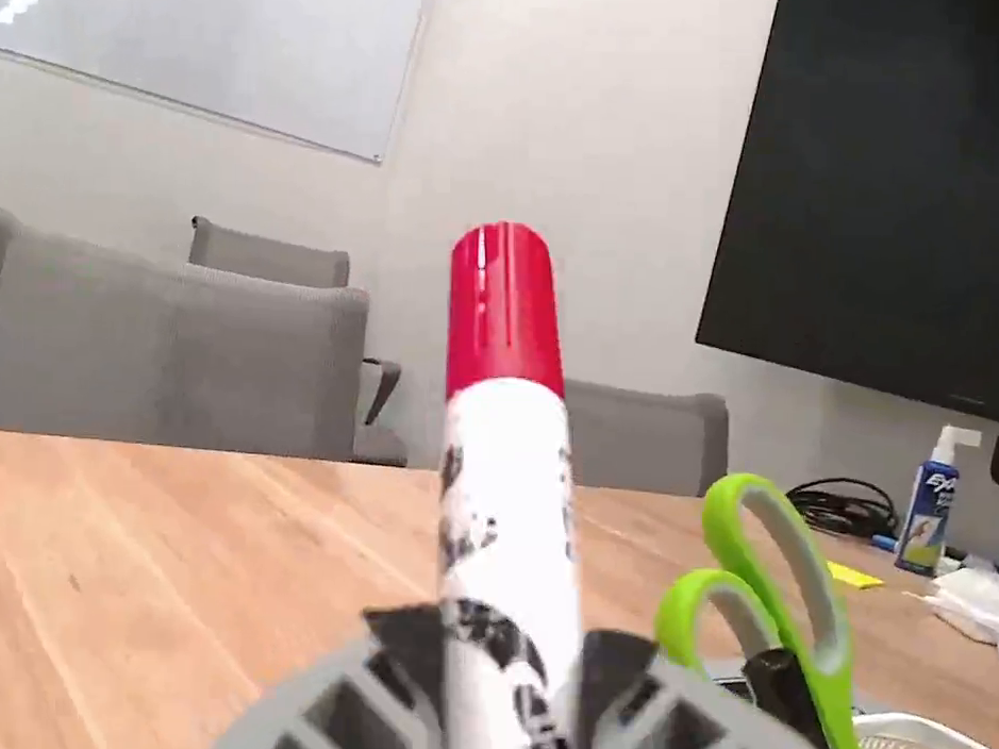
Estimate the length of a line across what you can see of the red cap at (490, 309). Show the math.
Physical span ≈ 1.6 cm
Edge pixels: (451, 310), (556, 308)
Span in the image = √((556 − 451)² + (310 − 308)²) = 105 px
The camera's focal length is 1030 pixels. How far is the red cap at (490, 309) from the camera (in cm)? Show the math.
Distance from the camera = focal length × physical span ÷ span in the image = 1030 × 1.6 ÷ 105 = 15.7 cm
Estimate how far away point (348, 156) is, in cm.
283.2
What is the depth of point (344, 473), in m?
1.017
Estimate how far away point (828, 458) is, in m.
1.646
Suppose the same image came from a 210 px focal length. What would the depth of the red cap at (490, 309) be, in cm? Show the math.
Distance from the camera = focal length × physical span ÷ span in the image = 210 × 1.6 ÷ 105 = 3.2 cm
